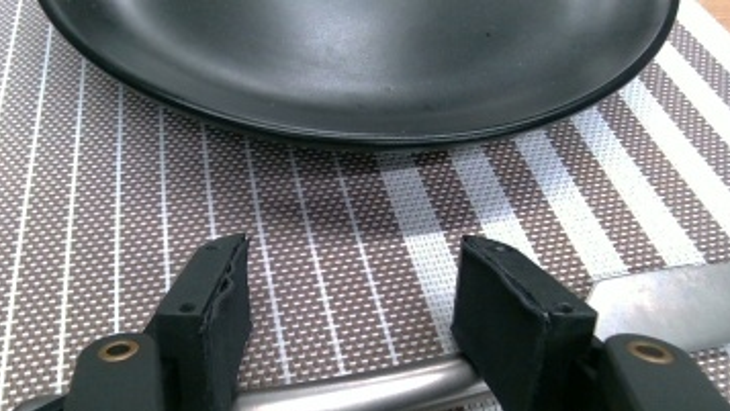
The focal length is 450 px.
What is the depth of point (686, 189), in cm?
13.2
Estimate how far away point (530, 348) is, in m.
0.069
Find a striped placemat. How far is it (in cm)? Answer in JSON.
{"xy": [60, 189], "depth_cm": 12.7}
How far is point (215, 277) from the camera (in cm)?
7.7
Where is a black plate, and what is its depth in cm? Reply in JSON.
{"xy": [389, 74], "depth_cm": 14.2}
